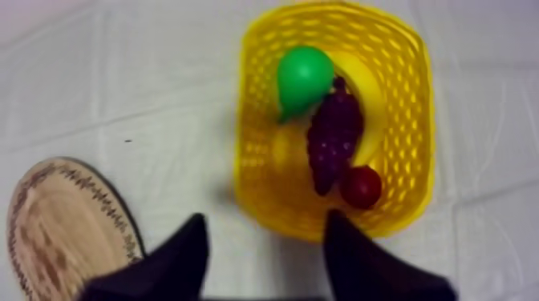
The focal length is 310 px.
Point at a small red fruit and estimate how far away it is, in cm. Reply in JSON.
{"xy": [362, 186], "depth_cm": 32.1}
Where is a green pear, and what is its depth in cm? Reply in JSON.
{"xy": [303, 76], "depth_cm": 30.2}
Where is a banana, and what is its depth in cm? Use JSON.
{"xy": [370, 105], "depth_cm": 33.1}
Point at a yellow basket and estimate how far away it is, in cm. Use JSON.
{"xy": [256, 136], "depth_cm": 30.1}
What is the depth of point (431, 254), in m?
0.341
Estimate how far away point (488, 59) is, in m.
0.351
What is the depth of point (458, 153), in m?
0.348
